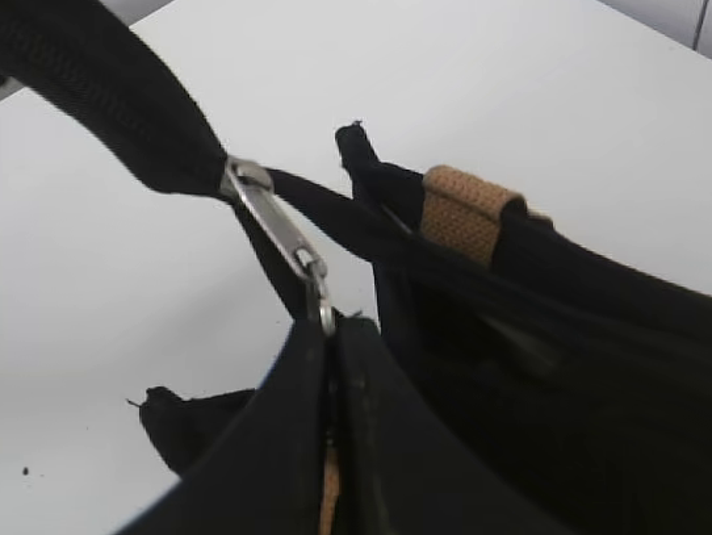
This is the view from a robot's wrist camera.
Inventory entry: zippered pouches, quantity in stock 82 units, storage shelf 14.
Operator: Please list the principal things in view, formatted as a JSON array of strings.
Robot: ["black fabric article", "zipper slider with pull tab", "tan textured pieces", "pale surface"]
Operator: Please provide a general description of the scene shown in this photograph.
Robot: A black fabric article with an open zipper lies on a pale, smooth surface. A silvery zipper slider with a pull tab is visible toward the left, and tan textured pieces are attached to the dark fabric. Part of the foreground is dark and blurred.
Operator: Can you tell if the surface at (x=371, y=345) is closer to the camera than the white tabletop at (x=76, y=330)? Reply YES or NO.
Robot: YES
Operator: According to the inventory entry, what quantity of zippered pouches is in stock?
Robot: The quantity of zippered pouches in stock is 82 units.
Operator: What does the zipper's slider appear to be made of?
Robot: The zipper's slider appears to be made of metal.
